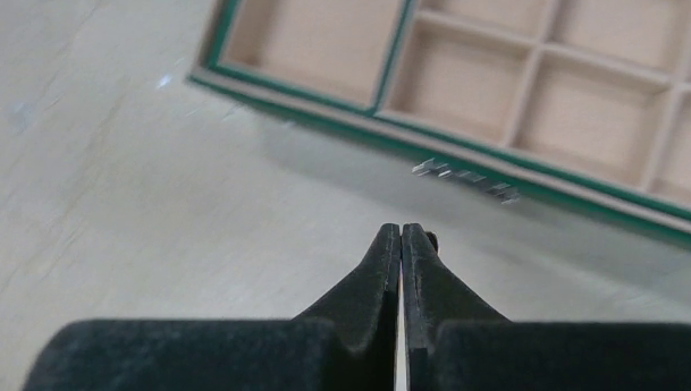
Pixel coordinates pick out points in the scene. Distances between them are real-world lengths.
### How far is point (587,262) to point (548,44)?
~10.2cm

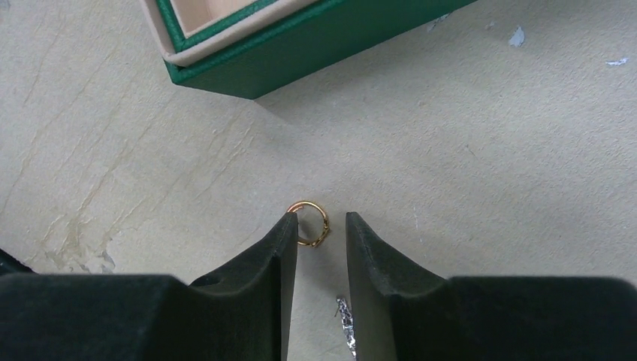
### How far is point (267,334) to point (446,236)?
~10.1cm

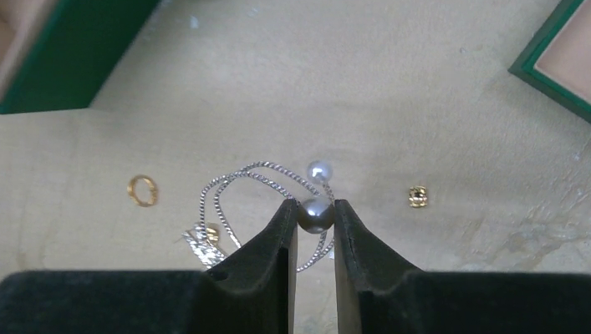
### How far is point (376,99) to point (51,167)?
~23.9cm

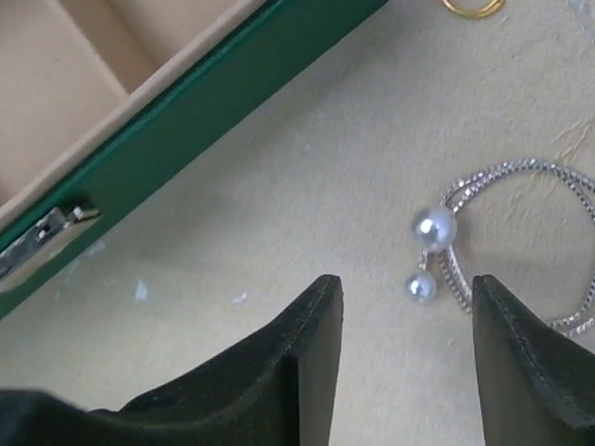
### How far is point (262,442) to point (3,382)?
~21.5cm

